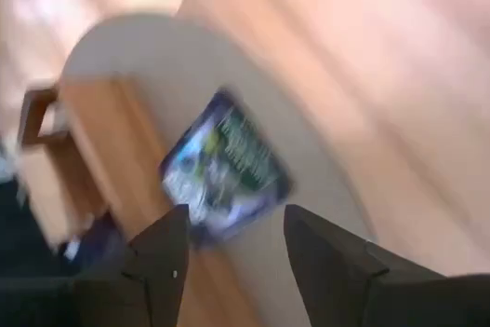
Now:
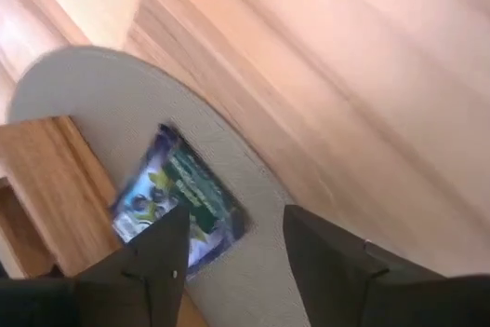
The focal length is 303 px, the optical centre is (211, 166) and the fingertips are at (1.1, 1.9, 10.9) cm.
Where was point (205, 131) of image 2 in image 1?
[260, 101]
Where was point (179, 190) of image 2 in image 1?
[226, 155]
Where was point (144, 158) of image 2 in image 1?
[198, 121]
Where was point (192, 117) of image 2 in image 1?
[250, 86]
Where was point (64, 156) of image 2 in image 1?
[121, 113]
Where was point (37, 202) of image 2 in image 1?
[97, 152]
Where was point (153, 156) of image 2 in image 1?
[206, 120]
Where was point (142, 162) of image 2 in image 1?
[195, 125]
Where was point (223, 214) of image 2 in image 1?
[267, 179]
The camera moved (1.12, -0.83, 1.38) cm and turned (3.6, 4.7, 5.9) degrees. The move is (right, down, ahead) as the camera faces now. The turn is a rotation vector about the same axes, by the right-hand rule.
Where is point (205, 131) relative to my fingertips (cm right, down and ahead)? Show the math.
Match in image 1: (260, 101)
Lens distortion: small
With the camera's turn undone = (260, 101) rotated by (-3.6, -4.7, -5.9) degrees = (229, 118)
Shift in x = 229 - 205 = 24 px
Pixels from centre = 229 - 211 = 18 px
Depth = (focal length * move right - pixels from centre * move ahead) / shift = (303 * 1.12 - 18 * 1.38) / 24 = (339.36 - 24.84) / 24 = 314.52 / 24 = 13.1 cm
Right of the camera = (x - centre x) * depth / focal length = (205 - 211) * 13.1 / 303 = -0.3 cm
Down from the camera = (y - centre y) * depth / focal length = (131 - 166) * 13.1 / 303 = -1.5 cm
Offset = (right, down, depth) - fingertips = (-0.3, -1.5, 13.1) - (1.1, 1.9, 10.9) = (-1.4, -3.4, 2.2) cm
Between the fingers? no
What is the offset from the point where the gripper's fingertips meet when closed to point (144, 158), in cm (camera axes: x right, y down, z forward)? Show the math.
Match in image 1: (198, 121)
Lens distortion: small
With the camera's turn undone = (198, 121) rotated by (-3.6, -4.7, -5.9) degrees = (170, 143)
Shift in x = 170 - 144 = 26 px
Pixels from centre = 170 - 211 = -41 px
Depth = (focal length * move right - pixels from centre * move ahead) / shift = (303 * 1.12 - (-41) * 1.38) / 26 = (339.36 - (-56.58)) / 26 = 395.94 / 26 = 15.2 cm
Right of the camera = (x - centre x) * depth / focal length = (144 - 211) * 15.2 / 303 = -3.4 cm
Down from the camera = (y - centre y) * depth / focal length = (158 - 166) * 15.2 / 303 = -0.4 cm
Offset = (right, down, depth) - fingertips = (-3.4, -0.4, 15.2) - (1.1, 1.9, 10.9) = (-4.5, -2.3, 4.3) cm
Between the fingers? no
